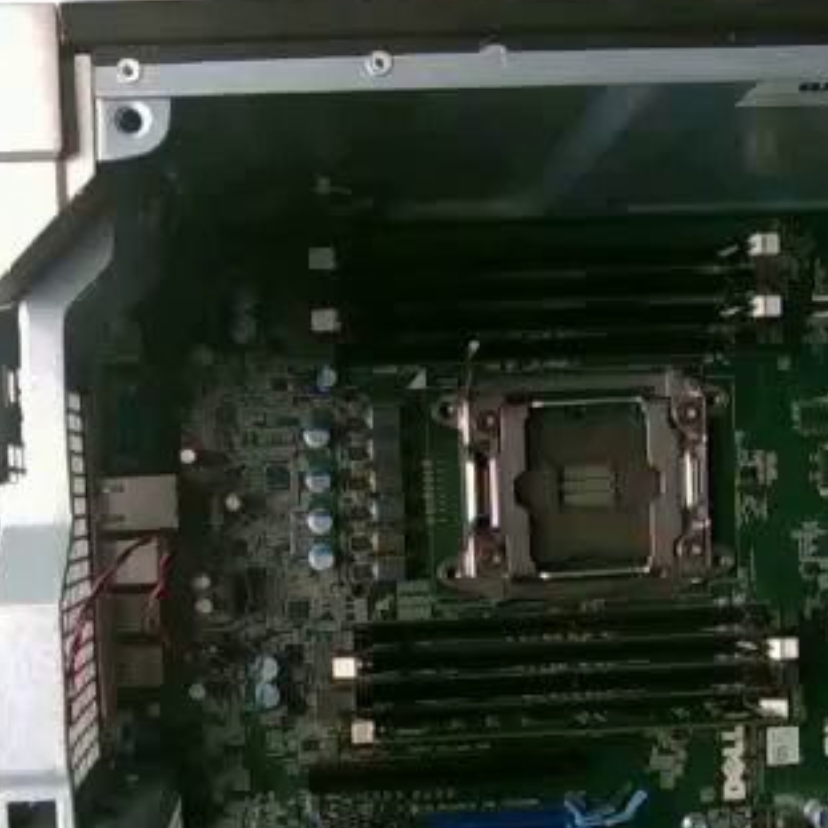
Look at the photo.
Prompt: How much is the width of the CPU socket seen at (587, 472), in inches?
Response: 3.3 inches

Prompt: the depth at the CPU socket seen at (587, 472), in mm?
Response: 359 millimeters

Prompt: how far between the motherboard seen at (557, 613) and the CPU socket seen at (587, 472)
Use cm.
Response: 4.9 centimeters

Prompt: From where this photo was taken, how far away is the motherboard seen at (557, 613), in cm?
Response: 36.0 centimeters

